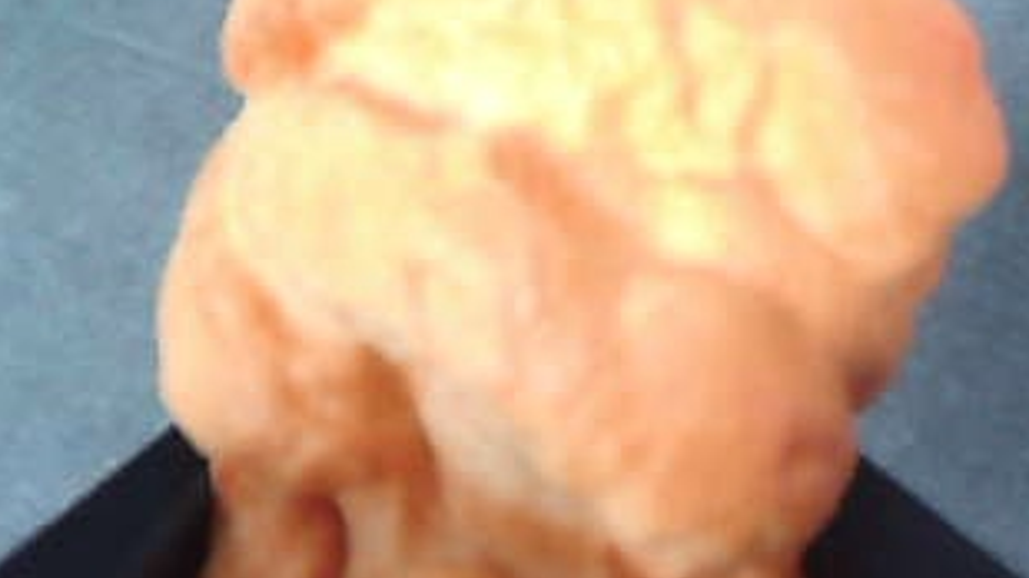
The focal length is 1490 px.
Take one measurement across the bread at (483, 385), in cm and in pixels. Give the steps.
Actual span ≈ 4.5 cm
Endpoints: (160, 308), (850, 474)
Span in pixels = √((850 − 160)² + (474 − 308)²) = 710 px
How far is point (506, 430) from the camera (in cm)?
8.3
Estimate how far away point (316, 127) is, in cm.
9.4
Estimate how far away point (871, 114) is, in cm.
9.0
